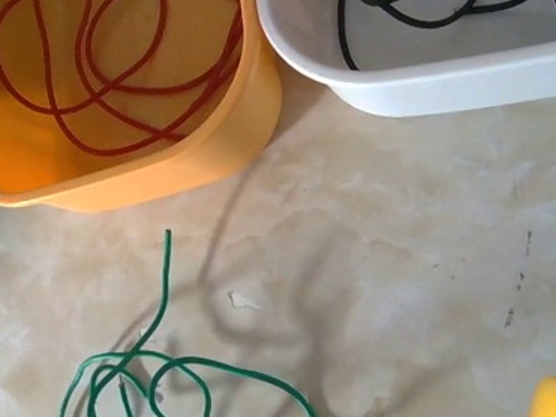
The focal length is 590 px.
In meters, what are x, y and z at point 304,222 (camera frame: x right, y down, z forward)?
(0.012, 0.006, 0.272)

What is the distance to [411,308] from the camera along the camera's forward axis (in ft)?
0.81

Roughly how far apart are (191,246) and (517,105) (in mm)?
160

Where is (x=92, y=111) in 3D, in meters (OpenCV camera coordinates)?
(-0.106, -0.055, 0.328)

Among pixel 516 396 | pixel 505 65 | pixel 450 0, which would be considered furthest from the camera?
pixel 450 0

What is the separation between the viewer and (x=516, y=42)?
0.26m

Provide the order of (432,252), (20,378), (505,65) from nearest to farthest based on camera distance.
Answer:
1. (505,65)
2. (432,252)
3. (20,378)

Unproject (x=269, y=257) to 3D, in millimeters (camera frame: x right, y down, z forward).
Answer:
(-5, 22, 274)

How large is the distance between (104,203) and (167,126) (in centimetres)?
5.4

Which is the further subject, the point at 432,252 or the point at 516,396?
the point at 432,252

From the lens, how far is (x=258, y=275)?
274 millimetres

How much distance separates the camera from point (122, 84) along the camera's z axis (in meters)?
0.33

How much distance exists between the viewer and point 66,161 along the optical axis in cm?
32.4

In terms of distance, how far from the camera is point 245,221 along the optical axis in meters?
0.28

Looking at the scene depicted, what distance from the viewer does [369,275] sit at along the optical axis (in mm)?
256

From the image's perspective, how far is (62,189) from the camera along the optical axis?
9.51 inches

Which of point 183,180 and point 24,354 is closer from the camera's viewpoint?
point 183,180

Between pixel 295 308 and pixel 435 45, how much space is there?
0.13 metres

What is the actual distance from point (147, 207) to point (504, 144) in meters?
0.17

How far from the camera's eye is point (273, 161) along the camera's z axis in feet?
0.94

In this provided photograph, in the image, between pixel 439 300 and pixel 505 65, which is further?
pixel 439 300

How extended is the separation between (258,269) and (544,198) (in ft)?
0.41

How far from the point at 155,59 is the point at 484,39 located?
6.70 inches
